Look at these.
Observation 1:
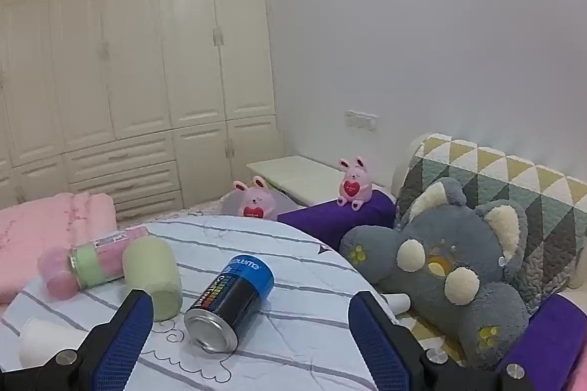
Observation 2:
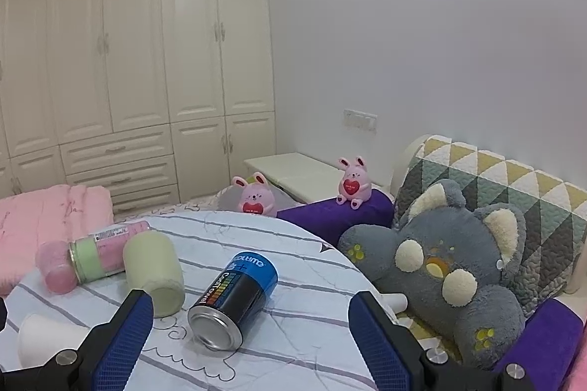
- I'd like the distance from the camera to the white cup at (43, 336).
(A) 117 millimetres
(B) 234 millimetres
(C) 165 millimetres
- B
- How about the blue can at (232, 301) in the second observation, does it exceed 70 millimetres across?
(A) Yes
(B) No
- B
